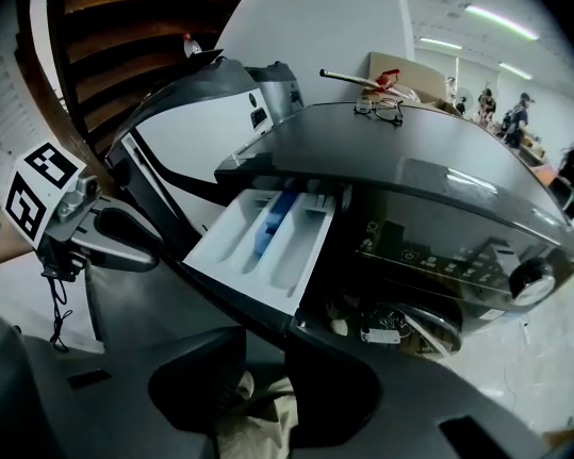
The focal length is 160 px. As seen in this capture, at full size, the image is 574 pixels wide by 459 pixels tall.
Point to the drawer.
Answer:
(276, 239)

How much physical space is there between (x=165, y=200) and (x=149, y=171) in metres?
0.126

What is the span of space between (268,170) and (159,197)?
566 mm

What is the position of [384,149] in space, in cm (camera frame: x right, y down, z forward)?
(12.7, -10.4, 18.6)

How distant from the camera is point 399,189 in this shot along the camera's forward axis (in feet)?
0.425

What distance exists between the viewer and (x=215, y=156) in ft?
1.404

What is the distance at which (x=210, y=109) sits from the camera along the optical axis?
35.2cm

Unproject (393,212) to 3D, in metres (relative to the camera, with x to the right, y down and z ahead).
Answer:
(0.103, -0.018, 0.143)

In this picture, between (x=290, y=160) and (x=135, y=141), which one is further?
(x=135, y=141)

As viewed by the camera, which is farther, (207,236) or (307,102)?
(307,102)

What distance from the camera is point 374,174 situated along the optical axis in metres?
0.149

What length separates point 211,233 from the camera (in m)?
0.185

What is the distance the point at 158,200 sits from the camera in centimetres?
52.2

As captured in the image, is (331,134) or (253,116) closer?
(331,134)

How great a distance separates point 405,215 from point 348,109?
0.416 metres

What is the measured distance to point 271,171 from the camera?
0.193 m

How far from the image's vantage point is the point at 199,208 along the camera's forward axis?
54.1 cm

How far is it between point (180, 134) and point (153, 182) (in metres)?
0.233
